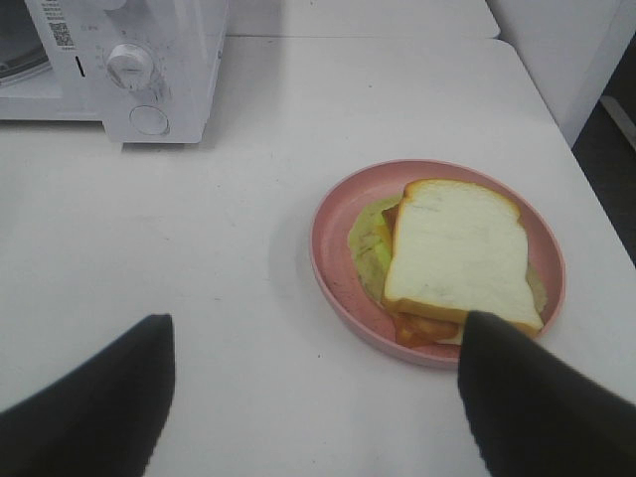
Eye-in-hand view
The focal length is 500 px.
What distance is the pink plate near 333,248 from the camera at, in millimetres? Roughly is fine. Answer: about 434 mm
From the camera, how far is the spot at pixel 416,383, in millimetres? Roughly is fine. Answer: about 367 mm
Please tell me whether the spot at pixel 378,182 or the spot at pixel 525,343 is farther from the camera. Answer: the spot at pixel 378,182
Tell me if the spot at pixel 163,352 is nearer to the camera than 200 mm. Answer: yes
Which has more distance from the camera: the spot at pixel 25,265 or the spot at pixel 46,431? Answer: the spot at pixel 25,265
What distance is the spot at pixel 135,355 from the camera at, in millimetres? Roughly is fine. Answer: about 95 mm
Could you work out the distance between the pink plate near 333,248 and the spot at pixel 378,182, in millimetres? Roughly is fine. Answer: about 87 mm
